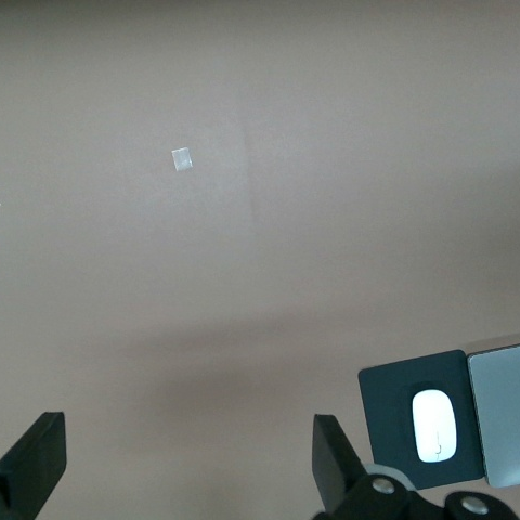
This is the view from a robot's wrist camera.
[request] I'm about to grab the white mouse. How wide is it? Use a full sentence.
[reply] Side to side, the width of the white mouse is about 6.2 cm.
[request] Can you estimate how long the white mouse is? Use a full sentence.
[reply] The longest side of the white mouse is approximately 11.2 cm.
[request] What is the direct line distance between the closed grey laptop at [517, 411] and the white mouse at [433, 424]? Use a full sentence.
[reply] Between the closed grey laptop and the white mouse, the distance is 12.6 cm.
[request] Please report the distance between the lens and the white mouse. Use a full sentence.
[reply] From the lens, the white mouse is about 61.9 cm away.
